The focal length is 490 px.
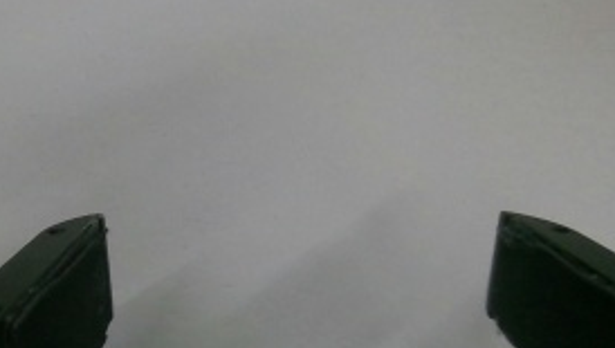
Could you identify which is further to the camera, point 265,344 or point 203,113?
point 203,113

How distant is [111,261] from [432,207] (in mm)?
90

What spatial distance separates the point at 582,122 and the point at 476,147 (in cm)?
3.9

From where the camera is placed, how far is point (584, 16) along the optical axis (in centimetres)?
19.8

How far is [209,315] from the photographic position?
117 mm

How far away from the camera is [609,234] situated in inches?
5.83

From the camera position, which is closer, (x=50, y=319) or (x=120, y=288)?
(x=50, y=319)

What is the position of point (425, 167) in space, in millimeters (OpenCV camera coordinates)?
(34, -2, 151)

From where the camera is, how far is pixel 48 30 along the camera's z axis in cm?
15.7

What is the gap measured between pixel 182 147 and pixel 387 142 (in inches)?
2.43

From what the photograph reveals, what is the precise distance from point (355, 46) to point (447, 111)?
3.8 centimetres

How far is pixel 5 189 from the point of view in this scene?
0.412 ft

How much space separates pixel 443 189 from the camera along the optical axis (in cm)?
14.7

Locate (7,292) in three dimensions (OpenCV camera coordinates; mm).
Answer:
(-42, 16, 62)

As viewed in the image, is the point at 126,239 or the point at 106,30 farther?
the point at 106,30

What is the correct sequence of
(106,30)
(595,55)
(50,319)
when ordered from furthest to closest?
(595,55) → (106,30) → (50,319)

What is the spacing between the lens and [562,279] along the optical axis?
8.1 centimetres

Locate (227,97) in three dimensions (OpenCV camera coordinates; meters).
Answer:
(-0.025, -0.024, 0.153)

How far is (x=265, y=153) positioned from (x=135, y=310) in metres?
0.058

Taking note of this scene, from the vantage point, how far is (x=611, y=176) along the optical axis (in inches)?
6.28

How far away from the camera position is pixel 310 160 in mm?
146

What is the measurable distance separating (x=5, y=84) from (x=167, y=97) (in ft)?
0.166

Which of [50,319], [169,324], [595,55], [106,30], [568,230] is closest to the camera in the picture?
[50,319]
